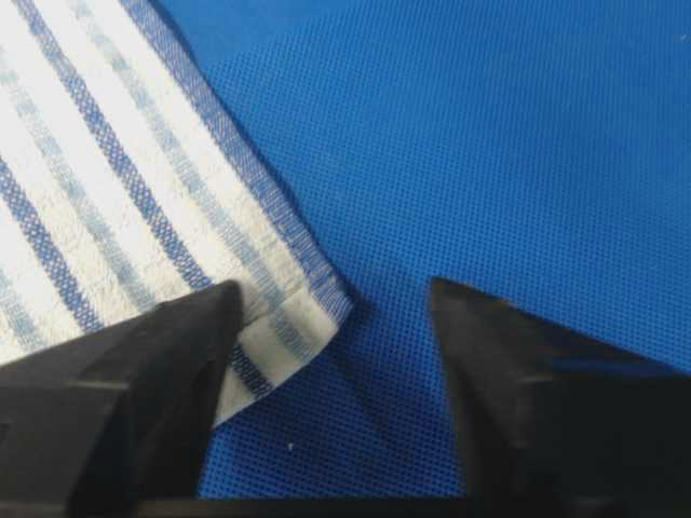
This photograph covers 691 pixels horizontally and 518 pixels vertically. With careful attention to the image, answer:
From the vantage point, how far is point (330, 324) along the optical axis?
0.501 feet

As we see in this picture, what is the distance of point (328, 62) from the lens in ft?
0.595

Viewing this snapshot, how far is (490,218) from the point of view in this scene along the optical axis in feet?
0.555

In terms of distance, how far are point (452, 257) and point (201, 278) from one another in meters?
0.059

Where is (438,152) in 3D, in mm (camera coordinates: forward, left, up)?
(174, -24, 29)

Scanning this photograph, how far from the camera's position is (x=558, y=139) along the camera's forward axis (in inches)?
6.98

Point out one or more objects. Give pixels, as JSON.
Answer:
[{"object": "towel", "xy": [97, 193]}]

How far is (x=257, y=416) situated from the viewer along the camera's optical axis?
0.157 m

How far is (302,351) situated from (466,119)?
2.90 inches

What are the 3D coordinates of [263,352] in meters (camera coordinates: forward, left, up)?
(0.159, 0.017, -0.019)

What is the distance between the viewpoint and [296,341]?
15.2 cm

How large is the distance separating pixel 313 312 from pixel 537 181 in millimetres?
66

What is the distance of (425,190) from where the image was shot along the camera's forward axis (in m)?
0.171

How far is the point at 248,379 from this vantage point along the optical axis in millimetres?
164

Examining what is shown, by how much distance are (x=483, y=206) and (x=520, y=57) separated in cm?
4.5
